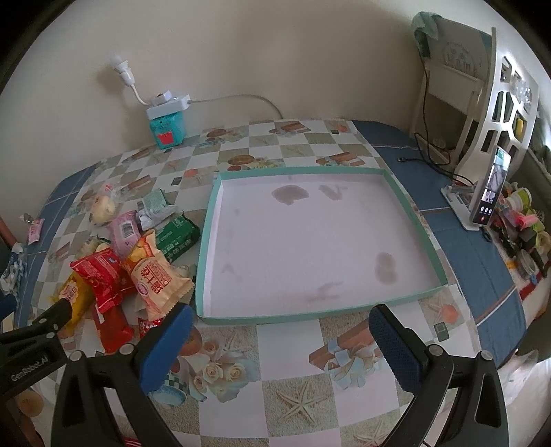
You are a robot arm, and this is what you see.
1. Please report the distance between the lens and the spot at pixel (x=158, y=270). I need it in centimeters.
19 centimeters
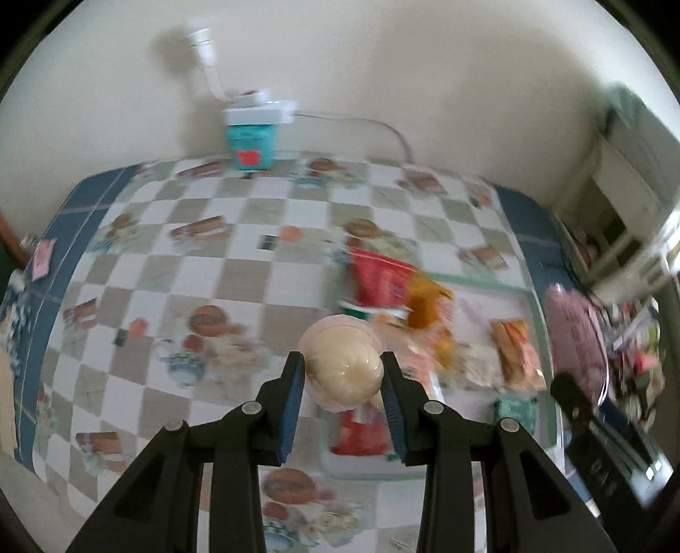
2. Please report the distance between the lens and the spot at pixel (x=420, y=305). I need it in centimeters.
28 centimeters
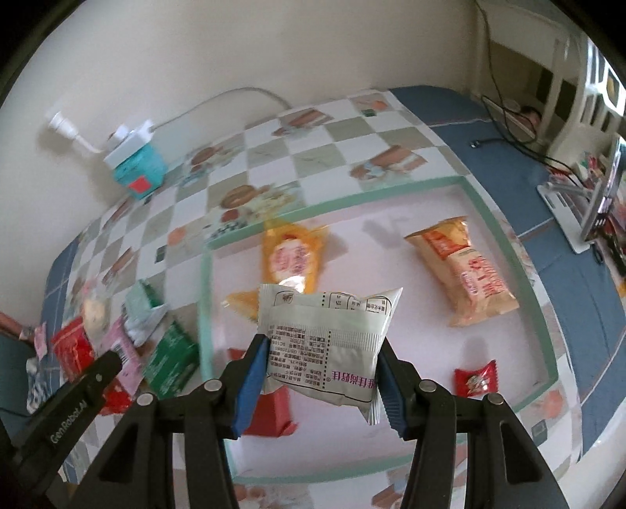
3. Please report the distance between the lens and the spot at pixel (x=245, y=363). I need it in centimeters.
9 centimeters
